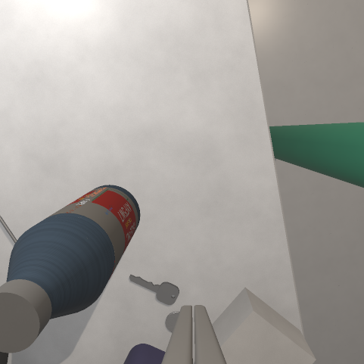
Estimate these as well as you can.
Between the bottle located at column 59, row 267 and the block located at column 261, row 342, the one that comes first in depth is the bottle.
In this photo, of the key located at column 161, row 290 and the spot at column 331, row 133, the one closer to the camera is the key located at column 161, row 290.
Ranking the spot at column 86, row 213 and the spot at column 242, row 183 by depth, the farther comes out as the spot at column 242, row 183.
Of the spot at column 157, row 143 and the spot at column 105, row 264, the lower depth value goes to the spot at column 105, row 264.
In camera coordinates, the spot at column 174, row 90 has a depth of 319mm.
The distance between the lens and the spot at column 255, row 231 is 340mm.
